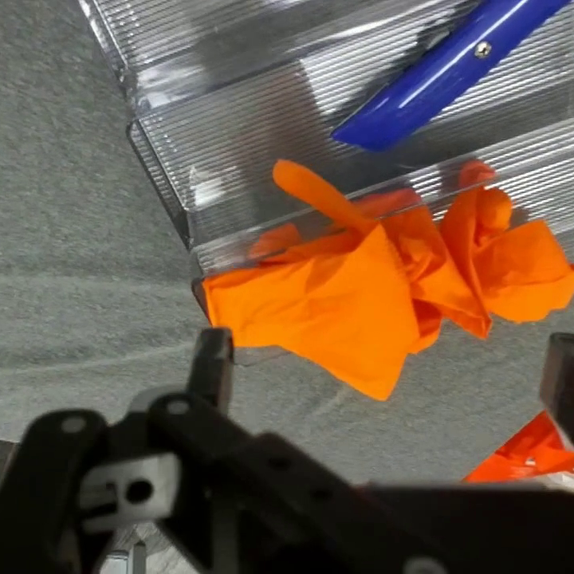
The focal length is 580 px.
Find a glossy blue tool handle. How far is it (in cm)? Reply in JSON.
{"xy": [452, 75], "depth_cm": 29.6}
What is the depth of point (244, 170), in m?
0.353
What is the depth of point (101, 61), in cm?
32.1
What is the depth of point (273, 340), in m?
0.304
